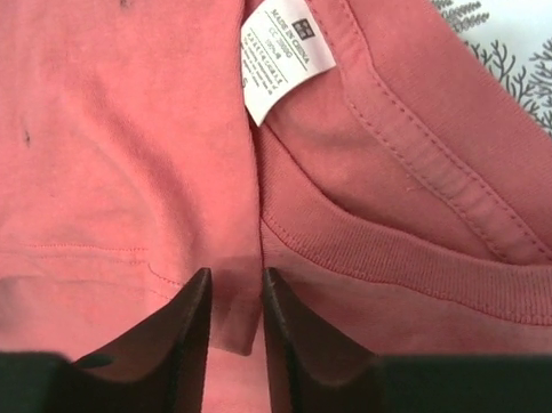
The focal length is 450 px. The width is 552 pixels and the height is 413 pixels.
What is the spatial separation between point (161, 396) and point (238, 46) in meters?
0.102

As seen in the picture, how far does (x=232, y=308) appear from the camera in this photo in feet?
0.522

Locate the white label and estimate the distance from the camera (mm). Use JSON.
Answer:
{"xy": [280, 49], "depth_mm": 125}

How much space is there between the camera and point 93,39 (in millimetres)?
161

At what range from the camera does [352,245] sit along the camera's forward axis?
0.134 metres

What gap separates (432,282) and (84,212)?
5.44 inches

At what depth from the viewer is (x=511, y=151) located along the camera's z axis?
115 mm

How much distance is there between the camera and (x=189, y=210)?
6.11 inches

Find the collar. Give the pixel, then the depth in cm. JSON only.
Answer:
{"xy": [446, 193], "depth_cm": 12.2}

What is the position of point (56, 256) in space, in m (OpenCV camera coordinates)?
(-0.102, 0.023, 0.201)

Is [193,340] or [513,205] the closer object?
[193,340]

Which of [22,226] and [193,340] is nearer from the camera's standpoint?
[193,340]

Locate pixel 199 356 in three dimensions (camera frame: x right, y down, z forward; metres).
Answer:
(-0.018, 0.035, 0.103)

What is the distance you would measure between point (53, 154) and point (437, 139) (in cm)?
15.0

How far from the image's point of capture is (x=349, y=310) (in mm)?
145

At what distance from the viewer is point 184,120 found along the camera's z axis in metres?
0.149

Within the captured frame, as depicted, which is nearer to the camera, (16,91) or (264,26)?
(264,26)

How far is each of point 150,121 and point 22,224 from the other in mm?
98

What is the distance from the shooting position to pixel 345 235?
13.4cm
